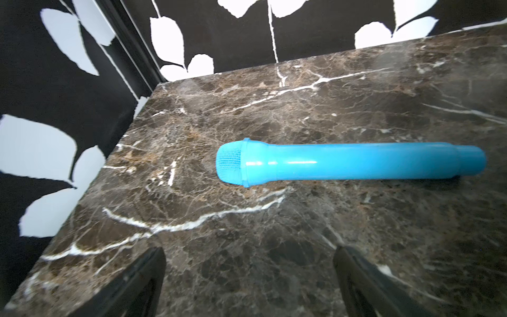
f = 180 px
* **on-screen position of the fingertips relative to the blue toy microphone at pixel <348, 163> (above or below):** Below.
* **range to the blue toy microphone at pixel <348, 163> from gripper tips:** 12.3 centimetres.
